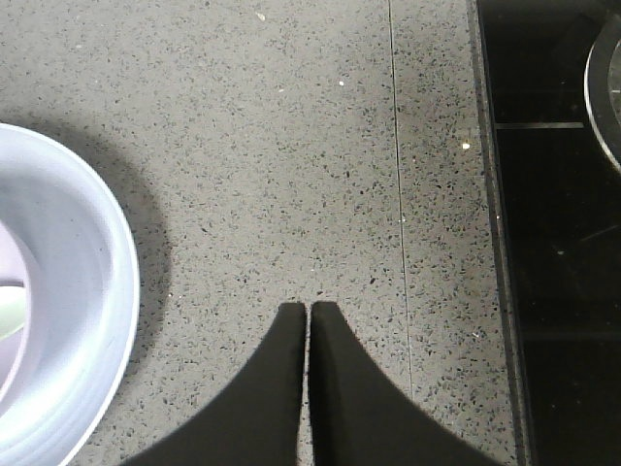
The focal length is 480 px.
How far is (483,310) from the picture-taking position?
0.911 ft

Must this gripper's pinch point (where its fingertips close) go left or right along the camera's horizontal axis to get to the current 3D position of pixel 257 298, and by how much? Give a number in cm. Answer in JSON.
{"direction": "left", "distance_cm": 3.1}

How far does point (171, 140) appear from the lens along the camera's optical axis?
12.45 inches

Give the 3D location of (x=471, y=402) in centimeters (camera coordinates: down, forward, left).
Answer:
(10.1, 26.3, -8.8)

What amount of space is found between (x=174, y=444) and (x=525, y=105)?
0.31 m

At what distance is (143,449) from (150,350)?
51 mm

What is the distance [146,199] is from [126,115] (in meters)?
0.06

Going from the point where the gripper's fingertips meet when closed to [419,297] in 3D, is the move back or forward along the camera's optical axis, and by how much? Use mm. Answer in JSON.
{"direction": "forward", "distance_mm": 161}

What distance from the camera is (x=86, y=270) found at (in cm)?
28.6

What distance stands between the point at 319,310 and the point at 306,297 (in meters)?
0.17

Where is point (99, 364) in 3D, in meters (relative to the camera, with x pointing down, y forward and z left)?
(0.081, 0.267, 0.116)

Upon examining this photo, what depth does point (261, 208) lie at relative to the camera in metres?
0.30

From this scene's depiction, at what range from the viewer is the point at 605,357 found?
26.2 centimetres

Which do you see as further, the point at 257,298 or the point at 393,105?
the point at 393,105

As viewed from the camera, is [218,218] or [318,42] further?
[318,42]

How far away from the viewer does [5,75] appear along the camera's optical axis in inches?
13.21

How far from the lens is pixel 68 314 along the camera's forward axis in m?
0.28

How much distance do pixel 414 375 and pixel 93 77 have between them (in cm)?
28.5

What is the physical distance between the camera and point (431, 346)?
0.27 m

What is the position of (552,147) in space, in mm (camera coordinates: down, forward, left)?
(-44, 301, -151)

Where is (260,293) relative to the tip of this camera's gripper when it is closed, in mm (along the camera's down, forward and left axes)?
(15, 164, 30)

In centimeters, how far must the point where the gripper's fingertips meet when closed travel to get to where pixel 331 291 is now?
16.4

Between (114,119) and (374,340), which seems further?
(114,119)

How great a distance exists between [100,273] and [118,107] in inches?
4.52

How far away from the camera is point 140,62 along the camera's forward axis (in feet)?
1.10
